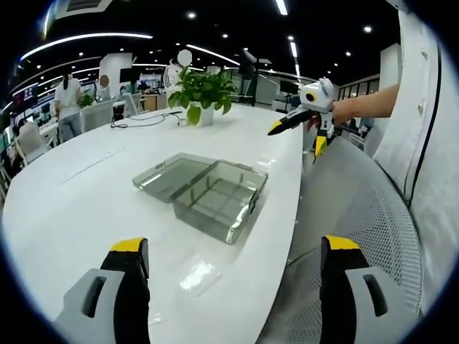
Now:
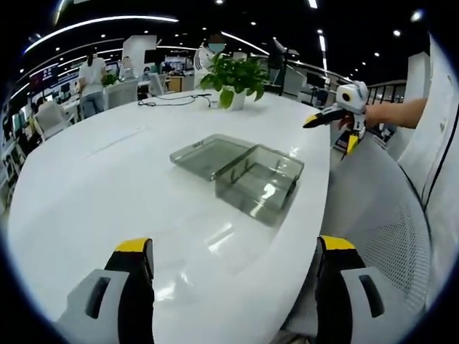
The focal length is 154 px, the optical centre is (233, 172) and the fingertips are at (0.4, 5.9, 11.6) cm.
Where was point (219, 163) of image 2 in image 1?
[179, 183]
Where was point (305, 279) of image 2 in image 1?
[276, 297]
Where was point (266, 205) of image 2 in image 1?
[228, 222]
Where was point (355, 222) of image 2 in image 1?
[333, 228]
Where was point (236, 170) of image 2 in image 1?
[196, 189]
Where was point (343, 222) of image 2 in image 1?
[320, 230]
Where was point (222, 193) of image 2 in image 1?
[182, 214]
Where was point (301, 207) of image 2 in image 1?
[269, 219]
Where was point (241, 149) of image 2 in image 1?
[203, 166]
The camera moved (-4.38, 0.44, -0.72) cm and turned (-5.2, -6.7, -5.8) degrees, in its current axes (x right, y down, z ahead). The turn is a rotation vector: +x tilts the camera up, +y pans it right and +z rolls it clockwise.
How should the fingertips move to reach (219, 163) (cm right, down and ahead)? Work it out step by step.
Match in image 1: (179, 183)
Lens distortion: too large to triangulate
Depth by eye ~ 30.2 cm
Right of the camera = (x - centre x) * depth / focal length = (219 - 233) * 30.2 / 154 = -2.7 cm
Down from the camera = (y - centre y) * depth / focal length = (163 - 172) * 30.2 / 154 = -1.8 cm
From the fingertips = (right, down, depth) - fingertips = (-2.7, -1.8, 30.2) - (0.4, 5.9, 11.6) = (-3.1, -7.7, 18.6) cm
If I closed now, would that point be between the fingertips? no
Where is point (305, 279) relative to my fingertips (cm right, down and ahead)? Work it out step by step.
Match in image 1: (276, 297)
Lens distortion: too large to triangulate
Depth by eye ~ 15.9 cm
Right of the camera ~ 10.2 cm
Down from the camera ~ 15.1 cm
From the fingertips = (right, down, depth) - fingertips = (10.2, 15.1, 15.9) - (0.4, 5.9, 11.6) = (9.8, 9.2, 4.3) cm
If I closed now, would that point be between the fingertips? no
